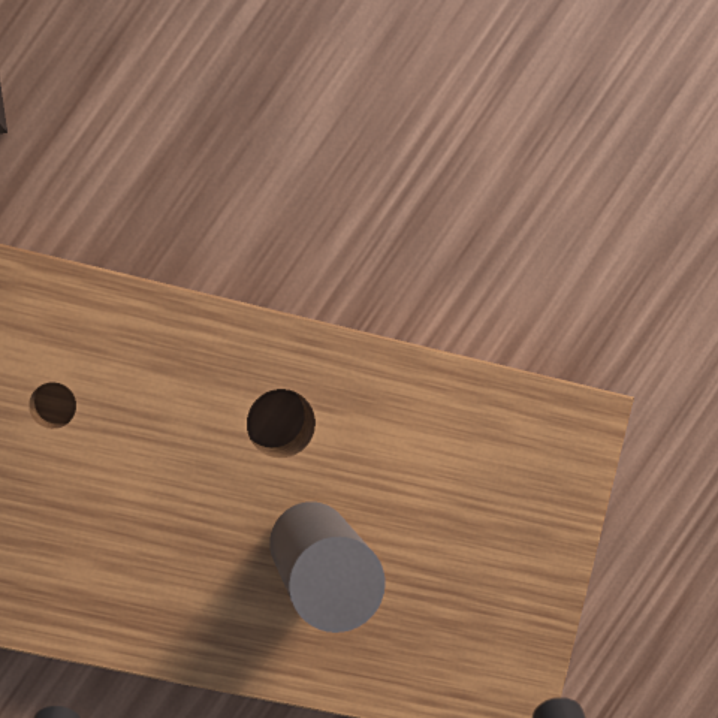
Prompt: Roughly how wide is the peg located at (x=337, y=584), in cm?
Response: 1.6 cm

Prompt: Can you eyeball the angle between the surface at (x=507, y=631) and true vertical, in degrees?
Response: 90 degrees

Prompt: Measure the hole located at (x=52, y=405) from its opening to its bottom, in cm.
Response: 0.9 cm

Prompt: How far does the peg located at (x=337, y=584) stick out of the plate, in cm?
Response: 3.2 cm

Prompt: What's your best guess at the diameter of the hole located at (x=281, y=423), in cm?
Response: 1.3 cm

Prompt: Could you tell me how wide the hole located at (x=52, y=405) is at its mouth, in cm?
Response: 0.9 cm

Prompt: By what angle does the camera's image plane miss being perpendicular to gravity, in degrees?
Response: 11 degrees

